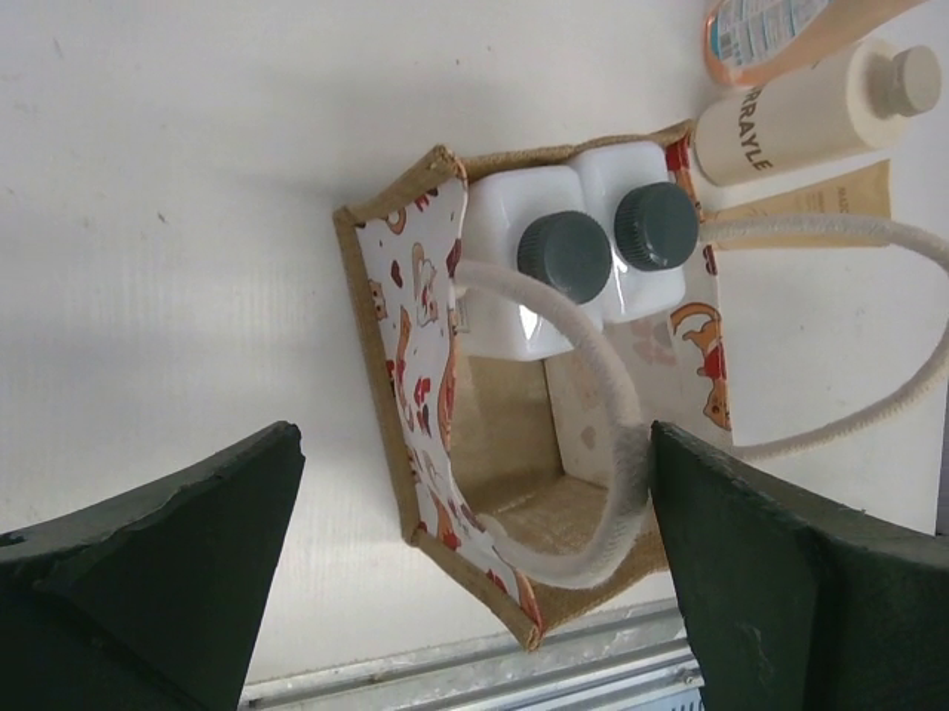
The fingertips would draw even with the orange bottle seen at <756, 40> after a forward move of 37.9 cm.
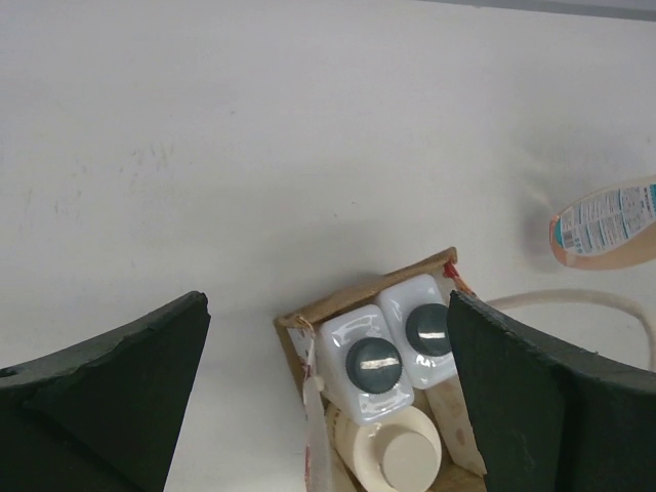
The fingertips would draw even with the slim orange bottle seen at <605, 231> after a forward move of 18.7 cm.
